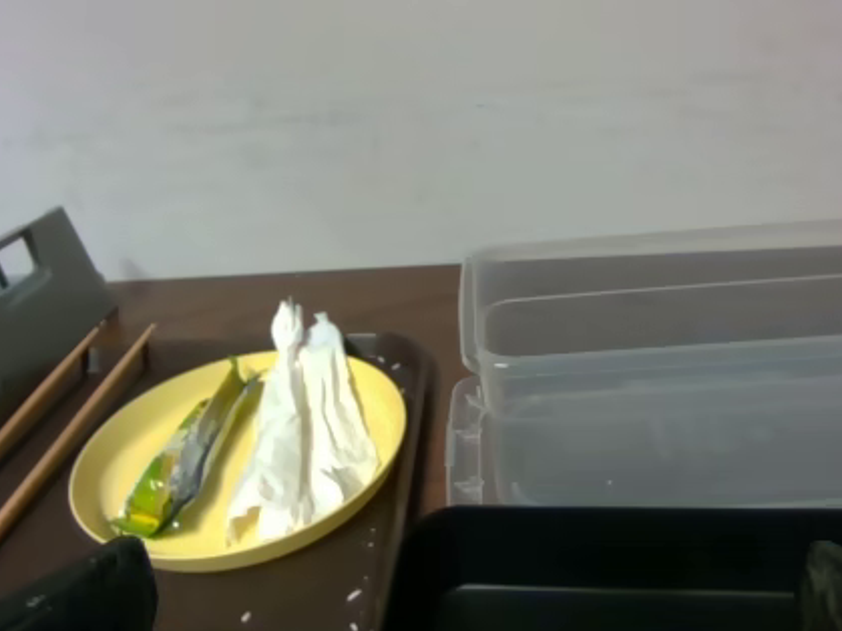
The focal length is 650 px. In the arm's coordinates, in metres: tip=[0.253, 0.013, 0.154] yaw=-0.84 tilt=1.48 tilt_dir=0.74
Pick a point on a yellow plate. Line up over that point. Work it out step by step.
Yellow plate: pixel (187, 549)
Going straight down, the gripper lands: below the picture
Offset right in the picture ≈ -0.156 m
Offset up in the picture ≈ 0.166 m
Picture right, in the arm's axes = (cos(yaw), sin(yaw)) = (cos(-0.84), sin(-0.84)) = (0.667, -0.745)
Picture up, in the arm's axes = (-sin(yaw), cos(yaw)) = (0.745, 0.667)
Move = offset right * picture right + offset up * picture up = -0.156 * (0.667, -0.745) + 0.166 * (0.745, 0.667) = (0.020, 0.227) m
New position = tip + move = (0.253, 0.013) + (0.020, 0.227) = (0.273, 0.240) m
Distance to move = sqrt(0.020^2 + 0.227^2) = 0.228 m
Lined up to begin with (within 0.02 m)? 0.228 >= 0.02, so no
